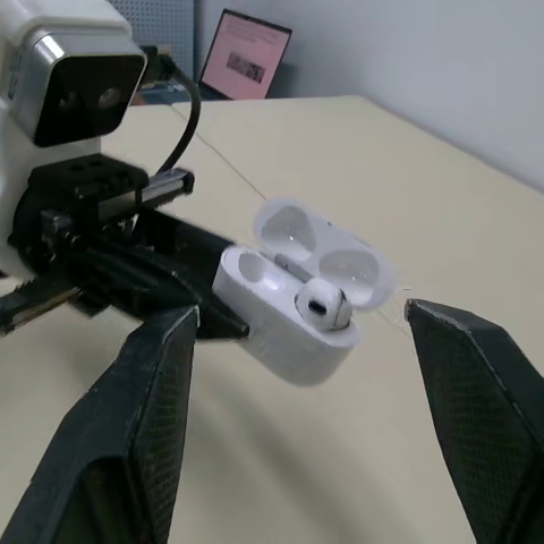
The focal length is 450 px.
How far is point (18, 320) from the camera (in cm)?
13.6
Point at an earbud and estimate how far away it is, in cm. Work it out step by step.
Pixel: (323, 305)
Edge pixels: (301, 290), (348, 322)
Span in pixels = √((348 − 301)² + (322 − 290)²) = 57 px
Real span ≈ 1.6 cm
Distance from the camera = focal length × real span / span in pixels = 450 × 1.6 / 57 = 12.6 cm
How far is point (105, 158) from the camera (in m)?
0.180
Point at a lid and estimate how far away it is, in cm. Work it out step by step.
Pixel: (303, 240)
Edge pixels: (308, 280), (340, 228)
Span in pixels = √((340 − 308)² + (280 − 228)²) = 61 px
Real span ≈ 1.9 cm
Distance from the camera = focal length × real span / span in pixels = 450 × 1.9 / 61 = 14.0 cm
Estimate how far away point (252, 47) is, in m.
1.075
